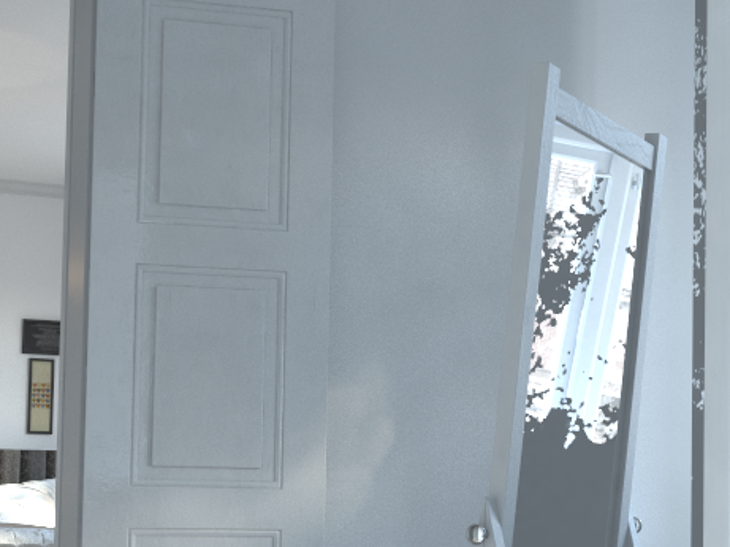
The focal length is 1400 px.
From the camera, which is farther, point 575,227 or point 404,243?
point 404,243

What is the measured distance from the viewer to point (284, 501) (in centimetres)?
384

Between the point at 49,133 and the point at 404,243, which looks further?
the point at 49,133

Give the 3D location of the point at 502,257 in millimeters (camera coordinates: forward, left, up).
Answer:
(4401, -428, 47)

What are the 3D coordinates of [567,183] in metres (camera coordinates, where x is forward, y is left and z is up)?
(2.05, -0.29, 0.13)

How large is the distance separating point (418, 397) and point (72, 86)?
138 cm

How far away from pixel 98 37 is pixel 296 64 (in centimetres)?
55

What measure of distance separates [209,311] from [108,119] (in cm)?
59

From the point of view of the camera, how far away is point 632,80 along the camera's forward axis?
4680mm

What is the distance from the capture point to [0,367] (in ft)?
30.2

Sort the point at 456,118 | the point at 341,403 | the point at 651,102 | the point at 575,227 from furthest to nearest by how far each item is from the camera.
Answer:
the point at 651,102, the point at 456,118, the point at 341,403, the point at 575,227

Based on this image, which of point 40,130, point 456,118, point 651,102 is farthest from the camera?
point 40,130

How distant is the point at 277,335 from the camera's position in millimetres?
3911

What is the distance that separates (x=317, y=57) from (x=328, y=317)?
74 centimetres

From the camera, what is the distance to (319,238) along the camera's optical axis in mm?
3972

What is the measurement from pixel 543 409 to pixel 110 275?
6.67 ft

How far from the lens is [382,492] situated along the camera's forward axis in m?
4.14

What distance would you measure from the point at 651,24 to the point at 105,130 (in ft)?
6.28

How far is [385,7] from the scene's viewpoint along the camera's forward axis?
4.34 meters

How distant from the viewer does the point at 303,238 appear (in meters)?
3.96

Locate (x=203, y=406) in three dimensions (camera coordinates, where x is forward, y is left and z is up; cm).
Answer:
(382, 44, -36)

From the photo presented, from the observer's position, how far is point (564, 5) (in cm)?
461

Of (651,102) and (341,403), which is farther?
(651,102)
